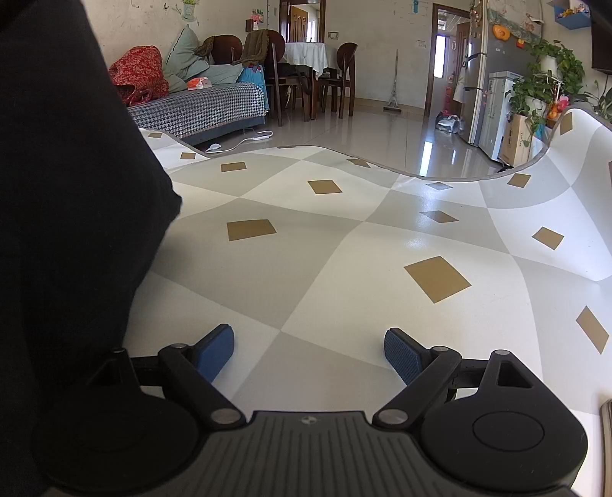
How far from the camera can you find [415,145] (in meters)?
2.011

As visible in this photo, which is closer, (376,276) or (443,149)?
(376,276)

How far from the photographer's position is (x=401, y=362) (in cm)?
11.2

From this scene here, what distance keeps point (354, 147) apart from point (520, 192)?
152.0 cm

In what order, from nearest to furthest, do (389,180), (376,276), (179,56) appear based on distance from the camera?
(376,276) < (389,180) < (179,56)

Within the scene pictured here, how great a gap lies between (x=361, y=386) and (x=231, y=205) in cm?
28.2

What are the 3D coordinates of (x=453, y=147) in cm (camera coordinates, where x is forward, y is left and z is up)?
(215.5, -129.7, 105.8)

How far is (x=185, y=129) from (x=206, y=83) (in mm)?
490

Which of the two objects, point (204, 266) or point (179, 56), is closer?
point (204, 266)

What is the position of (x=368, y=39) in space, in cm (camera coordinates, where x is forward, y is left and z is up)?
(330.7, -93.9, 350.6)

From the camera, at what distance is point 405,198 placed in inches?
16.89

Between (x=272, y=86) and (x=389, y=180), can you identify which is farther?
(x=272, y=86)

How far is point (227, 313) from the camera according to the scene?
0.181m

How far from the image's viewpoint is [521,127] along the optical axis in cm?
124.7

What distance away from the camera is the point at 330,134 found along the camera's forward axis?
201.2 cm

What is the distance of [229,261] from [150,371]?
150 mm

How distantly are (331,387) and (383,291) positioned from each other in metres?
0.084

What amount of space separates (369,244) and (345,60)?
2829mm

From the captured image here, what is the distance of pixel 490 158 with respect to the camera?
1859 millimetres

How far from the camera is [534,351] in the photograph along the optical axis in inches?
5.67

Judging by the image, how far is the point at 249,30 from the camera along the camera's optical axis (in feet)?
7.572

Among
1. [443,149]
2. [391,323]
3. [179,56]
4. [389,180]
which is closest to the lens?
[391,323]

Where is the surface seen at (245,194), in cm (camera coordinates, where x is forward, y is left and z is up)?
(38.3, 8.7, 9.9)
